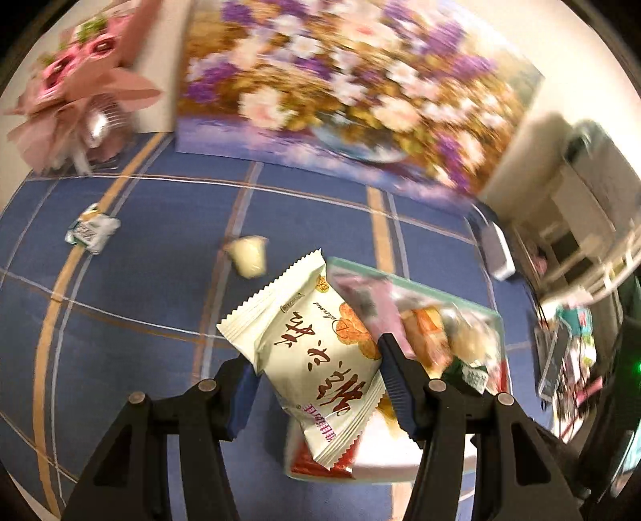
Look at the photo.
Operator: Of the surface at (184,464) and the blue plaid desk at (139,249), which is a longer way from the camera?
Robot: The blue plaid desk at (139,249)
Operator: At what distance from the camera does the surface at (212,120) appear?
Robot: 309 millimetres
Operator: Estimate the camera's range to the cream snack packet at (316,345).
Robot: 97 millimetres
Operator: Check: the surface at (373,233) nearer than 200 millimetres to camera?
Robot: No
